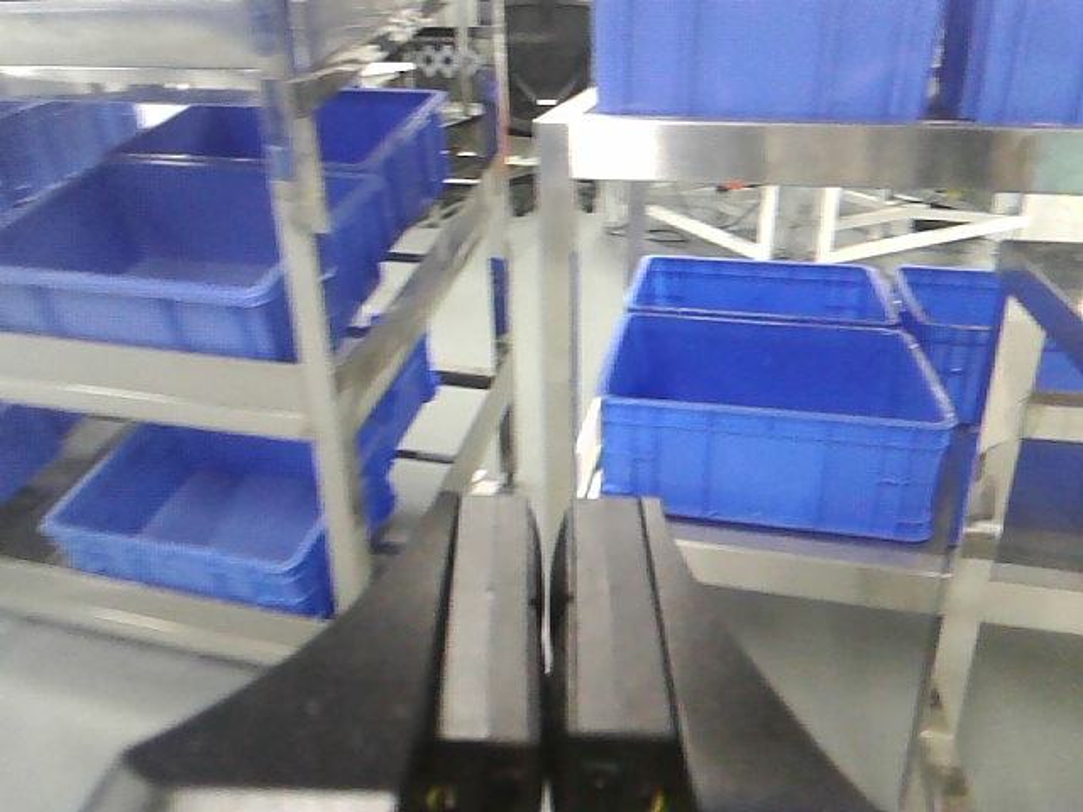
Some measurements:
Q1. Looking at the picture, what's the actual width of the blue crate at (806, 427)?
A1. 408 mm.

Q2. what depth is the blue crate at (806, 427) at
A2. 1022 mm.

